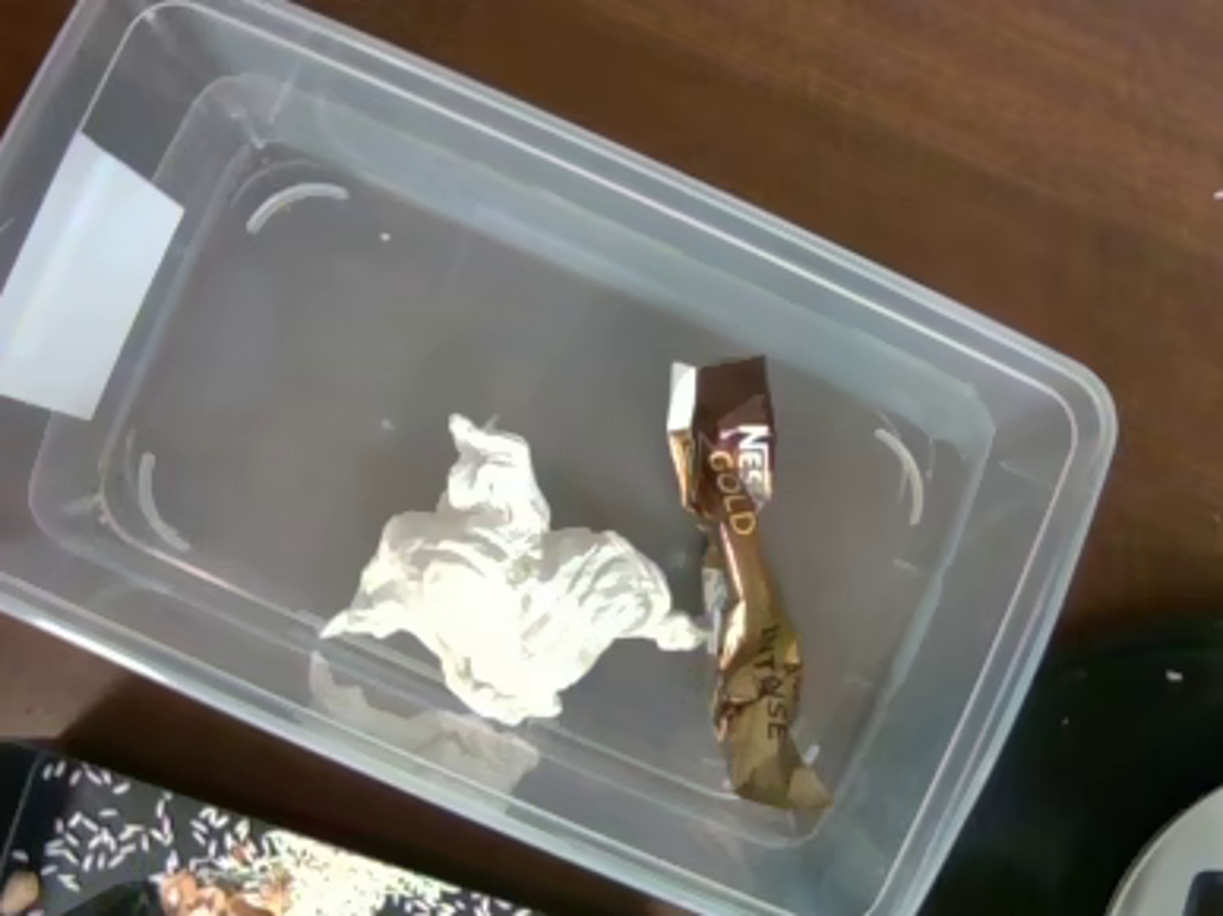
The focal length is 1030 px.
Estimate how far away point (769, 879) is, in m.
0.322
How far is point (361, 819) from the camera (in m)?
0.388
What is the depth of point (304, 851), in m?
0.381
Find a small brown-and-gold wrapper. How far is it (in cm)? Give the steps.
Position in the image: (722, 409)
Endpoints: (712, 369), (777, 806)
Apparent size = sqrt((777 - 712)**2 + (806 - 369)**2) = 442 px
Real size ~ 15.2 cm
Depth = focal length * real size / apparent size = 1030 * 15.2 / 442 = 35.4 cm
